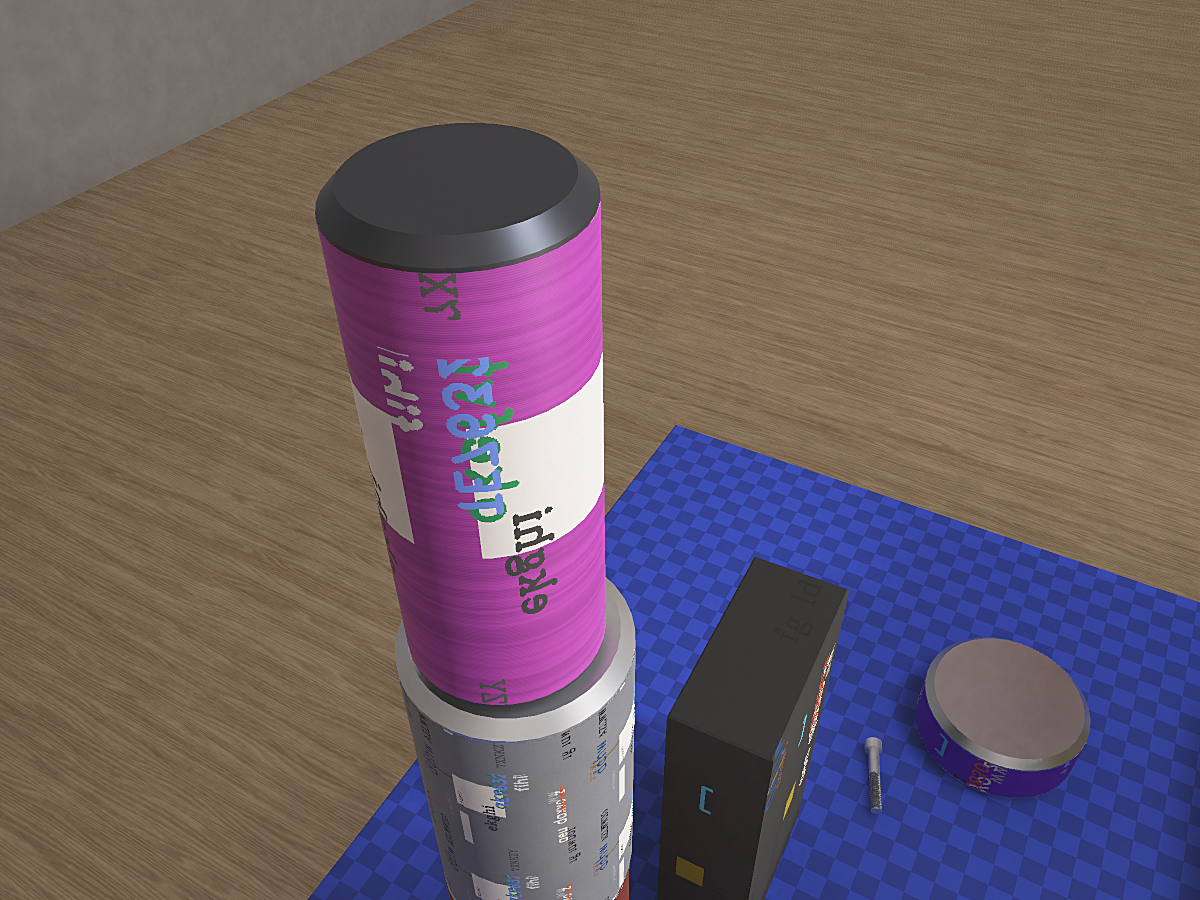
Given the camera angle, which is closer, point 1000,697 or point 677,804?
point 677,804

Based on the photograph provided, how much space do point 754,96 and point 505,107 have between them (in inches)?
30.98

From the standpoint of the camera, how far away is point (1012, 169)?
2.847m

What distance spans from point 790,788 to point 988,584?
270 millimetres

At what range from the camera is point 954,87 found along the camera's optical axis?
3279 mm

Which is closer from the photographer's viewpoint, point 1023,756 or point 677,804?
point 677,804

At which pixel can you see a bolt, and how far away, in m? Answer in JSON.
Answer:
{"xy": [874, 773], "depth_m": 0.547}

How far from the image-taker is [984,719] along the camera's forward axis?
1.768 ft

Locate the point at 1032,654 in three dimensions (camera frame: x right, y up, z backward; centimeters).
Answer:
(24.0, -11.4, -57.0)

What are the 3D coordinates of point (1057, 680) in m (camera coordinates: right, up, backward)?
(0.248, -0.125, -0.557)

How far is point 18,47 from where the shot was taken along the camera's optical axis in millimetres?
2530

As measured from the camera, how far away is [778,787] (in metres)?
0.402

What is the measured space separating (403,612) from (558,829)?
0.085 meters

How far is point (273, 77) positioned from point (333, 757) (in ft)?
8.122

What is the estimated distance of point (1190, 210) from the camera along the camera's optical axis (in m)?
2.662

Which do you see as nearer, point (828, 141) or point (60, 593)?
point (60, 593)

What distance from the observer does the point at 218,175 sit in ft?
9.438

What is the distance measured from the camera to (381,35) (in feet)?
11.758
